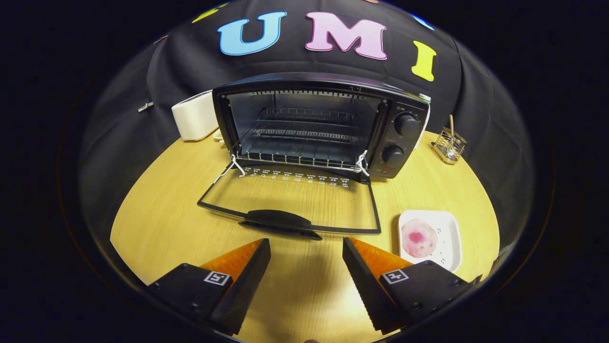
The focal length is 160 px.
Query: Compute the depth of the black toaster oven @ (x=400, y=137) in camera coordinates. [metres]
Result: 0.206 m.
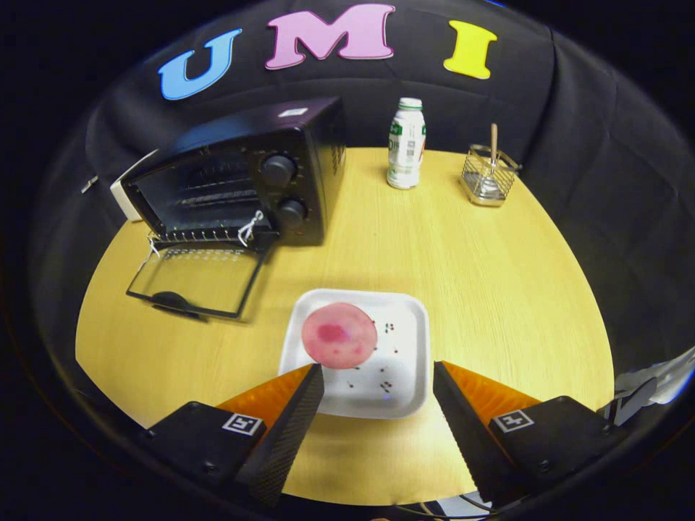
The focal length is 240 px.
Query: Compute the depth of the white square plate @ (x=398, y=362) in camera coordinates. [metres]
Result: 0.222 m.
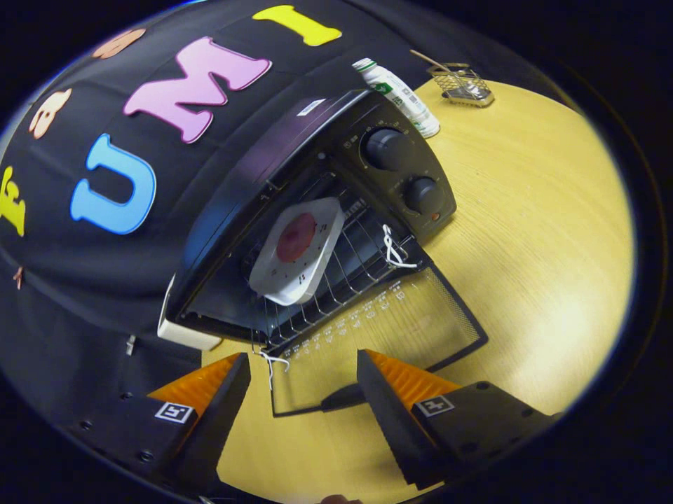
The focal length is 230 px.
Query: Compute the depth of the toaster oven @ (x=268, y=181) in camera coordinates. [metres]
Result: 0.143 m.
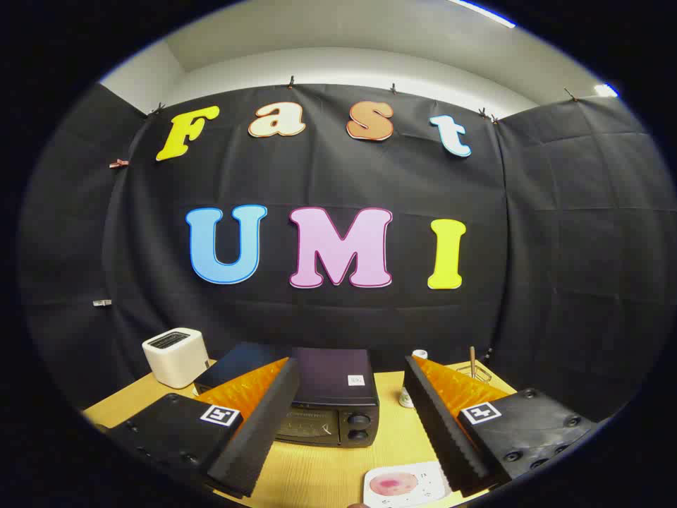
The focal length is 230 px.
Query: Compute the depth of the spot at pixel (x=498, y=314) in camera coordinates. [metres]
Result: 0.871 m.
